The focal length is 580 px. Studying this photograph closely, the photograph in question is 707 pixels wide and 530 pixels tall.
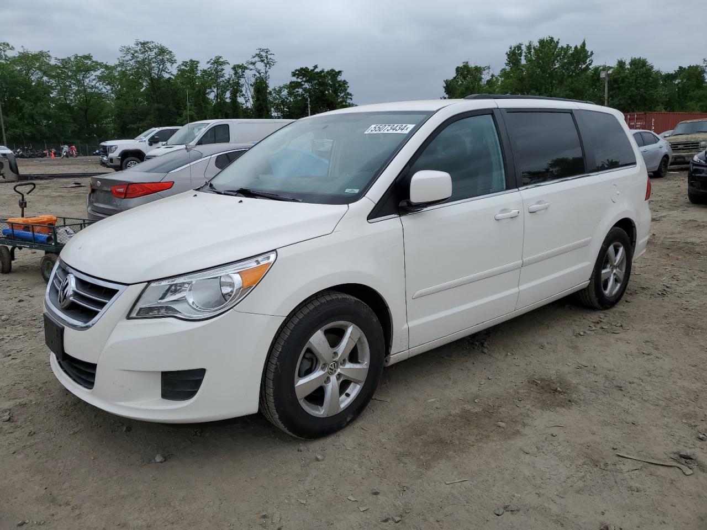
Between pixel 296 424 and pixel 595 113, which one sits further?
pixel 595 113

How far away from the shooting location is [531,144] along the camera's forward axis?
4156 mm

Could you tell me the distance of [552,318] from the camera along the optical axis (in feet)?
16.5

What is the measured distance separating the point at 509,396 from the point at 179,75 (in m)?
68.7

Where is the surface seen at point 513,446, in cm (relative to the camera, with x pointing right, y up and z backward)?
(85, -96, -305)

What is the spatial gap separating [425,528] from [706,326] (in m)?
3.55

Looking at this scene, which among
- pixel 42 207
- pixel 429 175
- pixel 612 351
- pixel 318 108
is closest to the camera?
pixel 429 175

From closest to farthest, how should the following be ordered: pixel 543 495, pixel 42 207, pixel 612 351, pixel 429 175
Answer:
pixel 543 495 → pixel 429 175 → pixel 612 351 → pixel 42 207

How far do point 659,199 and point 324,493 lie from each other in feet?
41.9

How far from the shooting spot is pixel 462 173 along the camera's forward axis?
12.0ft

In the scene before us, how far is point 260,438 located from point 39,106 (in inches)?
3033

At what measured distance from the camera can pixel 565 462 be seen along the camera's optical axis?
290cm

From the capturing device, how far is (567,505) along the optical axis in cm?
257

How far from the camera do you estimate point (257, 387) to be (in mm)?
2777

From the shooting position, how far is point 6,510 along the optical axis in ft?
8.46

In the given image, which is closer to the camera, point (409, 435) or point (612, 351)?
point (409, 435)

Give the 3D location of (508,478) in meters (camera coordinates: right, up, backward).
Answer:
(0.75, -1.03, -2.78)

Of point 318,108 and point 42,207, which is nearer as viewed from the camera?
point 42,207

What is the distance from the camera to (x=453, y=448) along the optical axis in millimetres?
3043

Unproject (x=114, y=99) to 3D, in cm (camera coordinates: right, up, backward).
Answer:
(-3064, 2124, -7400)

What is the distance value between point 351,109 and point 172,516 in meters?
2.91

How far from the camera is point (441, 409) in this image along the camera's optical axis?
3.47 m

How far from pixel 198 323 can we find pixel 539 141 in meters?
2.87
